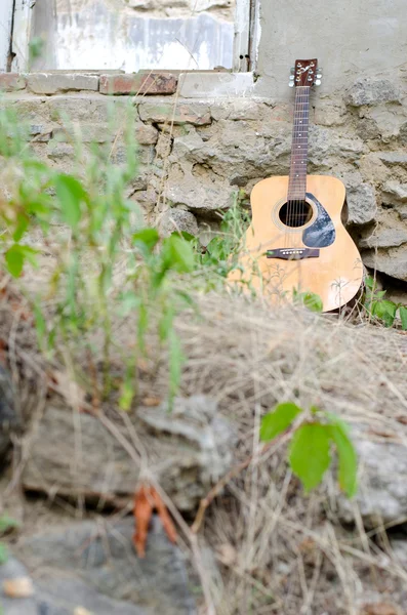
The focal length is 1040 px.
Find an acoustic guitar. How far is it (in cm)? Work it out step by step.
Position in the image: (300, 223)
Edges: (298, 59), (300, 291)
Span in pixels = √((300 - 298)² + (291 - 59)²) = 232 px
Actual span ≈ 84.5 cm
Depth = focal length · actual span / span in pixels = 1040 · 84.5 / 232 = 378.8 cm
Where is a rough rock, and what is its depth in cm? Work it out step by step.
Position in the image: (116, 465)
Edges: (26, 465), (233, 447)
Span in pixels = √((233 - 26)² + (465 - 447)²) = 208 px
Actual span ≈ 46.6 cm
Depth = focal length · actual span / span in pixels = 1040 · 46.6 / 208 = 233.0 cm
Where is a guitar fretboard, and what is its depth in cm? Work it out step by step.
Position in the image: (299, 146)
Edges: (296, 200), (302, 86)
Span in pixels = √((302 - 296)² + (200 - 86)²) = 114 px
Actual span ≈ 43.4 cm
Depth = focal length · actual span / span in pixels = 1040 · 43.4 / 114 = 395.9 cm
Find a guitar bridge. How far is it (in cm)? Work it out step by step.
Position in the image: (293, 253)
Edges: (266, 254), (319, 253)
Span in pixels = √((319 - 266)² + (254 - 253)²) = 53 px
Actual span ≈ 19.2 cm
Depth = focal length · actual span / span in pixels = 1040 · 19.2 / 53 = 376.8 cm
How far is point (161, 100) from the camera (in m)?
4.09
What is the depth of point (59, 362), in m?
2.40
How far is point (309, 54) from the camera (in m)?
4.09
